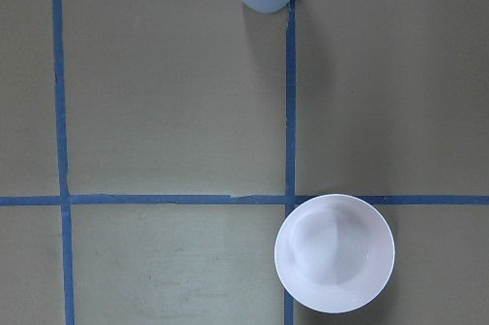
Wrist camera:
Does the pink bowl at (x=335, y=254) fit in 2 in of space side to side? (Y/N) N
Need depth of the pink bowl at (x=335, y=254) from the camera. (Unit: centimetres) 48.3
